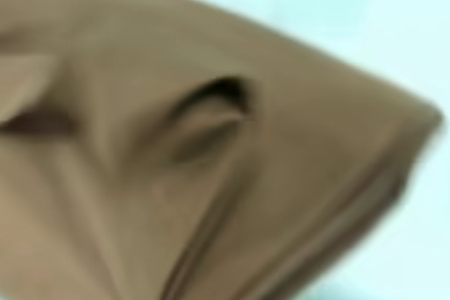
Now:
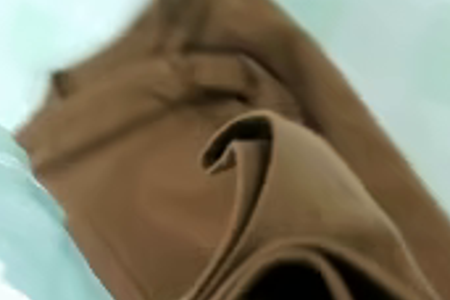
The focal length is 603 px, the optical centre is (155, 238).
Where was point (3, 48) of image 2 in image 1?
out of view
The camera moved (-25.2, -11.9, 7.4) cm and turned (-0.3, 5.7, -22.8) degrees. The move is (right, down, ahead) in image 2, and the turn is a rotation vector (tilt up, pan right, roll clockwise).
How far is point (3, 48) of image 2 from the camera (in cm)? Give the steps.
Same point in image 1: out of view, so can't triangulate
Estimated depth ≈ 39.7 cm
